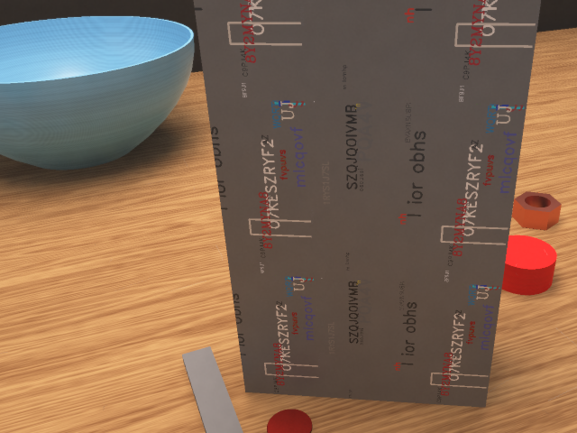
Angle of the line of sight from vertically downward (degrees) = 61
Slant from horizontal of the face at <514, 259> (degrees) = 0
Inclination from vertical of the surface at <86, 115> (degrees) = 24
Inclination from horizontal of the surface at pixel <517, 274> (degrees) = 90
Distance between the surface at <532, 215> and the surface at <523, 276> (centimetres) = 9.2
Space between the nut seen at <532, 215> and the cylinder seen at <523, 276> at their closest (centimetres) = 4.9
